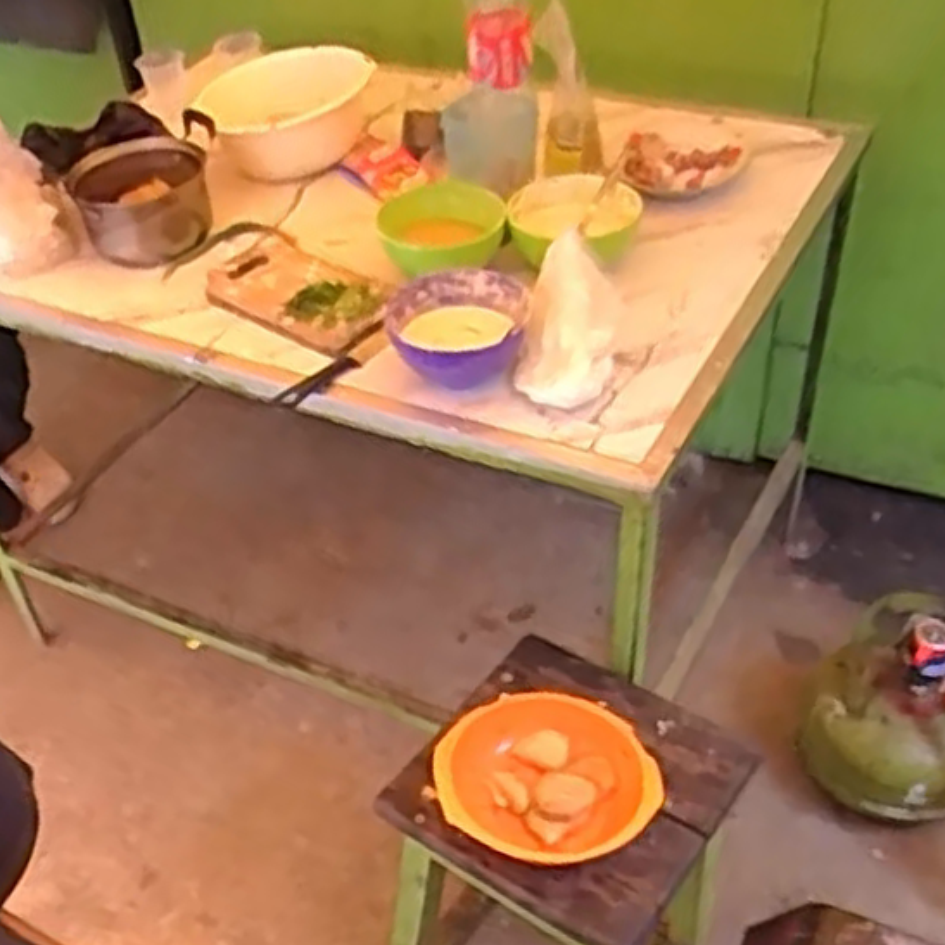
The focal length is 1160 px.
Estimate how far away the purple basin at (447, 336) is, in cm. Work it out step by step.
Endpoints: (383, 323), (524, 323)
True span ≈ 14.7 cm
Apparent span = 524 − 383 = 141 px
Depth = focal length × true span / apparent span = 1160 × 14.7 / 141 = 120.9 cm
